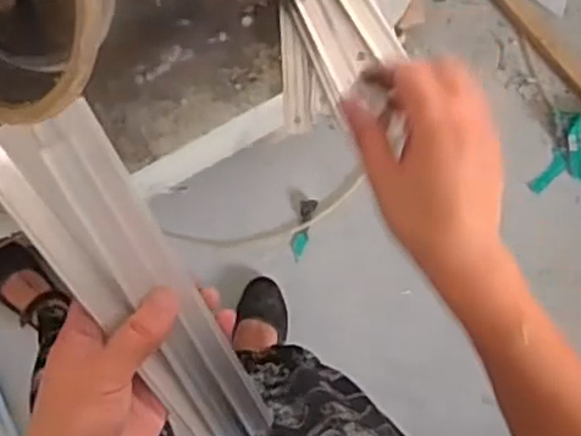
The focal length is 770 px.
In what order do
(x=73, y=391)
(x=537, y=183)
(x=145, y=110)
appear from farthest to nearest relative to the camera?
(x=537, y=183), (x=145, y=110), (x=73, y=391)

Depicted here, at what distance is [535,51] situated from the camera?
1.52 metres

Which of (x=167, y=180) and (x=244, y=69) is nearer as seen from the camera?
(x=244, y=69)

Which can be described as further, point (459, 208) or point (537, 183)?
point (537, 183)

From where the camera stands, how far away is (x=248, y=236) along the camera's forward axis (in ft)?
4.75

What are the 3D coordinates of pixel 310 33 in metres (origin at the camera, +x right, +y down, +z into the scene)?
(0.015, -0.133, 0.563)

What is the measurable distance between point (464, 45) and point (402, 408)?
0.73m

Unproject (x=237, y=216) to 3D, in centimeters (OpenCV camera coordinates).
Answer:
(-9.8, -0.2, 143.5)

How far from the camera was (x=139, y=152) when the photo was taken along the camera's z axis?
0.56 meters

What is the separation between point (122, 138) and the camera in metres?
0.56

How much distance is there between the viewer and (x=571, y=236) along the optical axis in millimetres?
1532

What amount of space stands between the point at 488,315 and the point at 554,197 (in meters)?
1.18

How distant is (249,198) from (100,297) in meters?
0.98

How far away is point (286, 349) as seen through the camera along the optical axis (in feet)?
4.30

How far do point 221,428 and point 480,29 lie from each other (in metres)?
1.26

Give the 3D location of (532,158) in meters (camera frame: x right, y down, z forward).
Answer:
(0.475, -0.117, 1.506)

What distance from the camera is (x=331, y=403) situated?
78.3cm

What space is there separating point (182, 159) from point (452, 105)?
0.96 metres

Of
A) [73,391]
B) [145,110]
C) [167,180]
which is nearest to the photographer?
[73,391]

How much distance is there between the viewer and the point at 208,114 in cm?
57.3

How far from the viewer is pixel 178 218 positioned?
139.8cm

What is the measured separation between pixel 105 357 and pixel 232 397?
0.277ft

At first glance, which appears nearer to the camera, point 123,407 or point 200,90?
point 123,407
